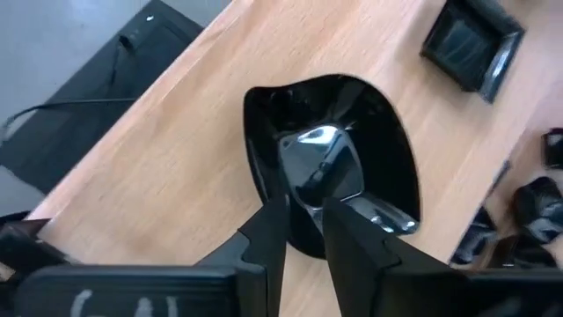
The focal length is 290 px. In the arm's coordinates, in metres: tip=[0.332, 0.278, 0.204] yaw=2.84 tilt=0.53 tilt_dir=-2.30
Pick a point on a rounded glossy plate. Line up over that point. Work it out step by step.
Rounded glossy plate: at (339, 172)
Going straight down, the gripper lands at: (294, 208)
Error right in the image ≈ 0.024 m
Error up in the image ≈ 0.018 m
Image right, in the arm's axes = (cos(yaw), sin(yaw)) = (cos(2.84), sin(2.84)) = (-0.955, 0.297)
Image up, in the arm's axes = (-sin(yaw), cos(yaw)) = (-0.297, -0.955)
Move = error right × image right + error up × image up = 0.024 × (-0.955, 0.297) + 0.018 × (-0.297, -0.955) = (-0.028, -0.010) m
Goal = tip + move = (0.332, 0.278) + (-0.028, -0.010) = (0.304, 0.268) m
Distance to move = √((-0.028)² + (-0.010)²) = 0.030 m
Lined up to begin with (within 0.02 m)? 0.030 ≥ 0.02, so no
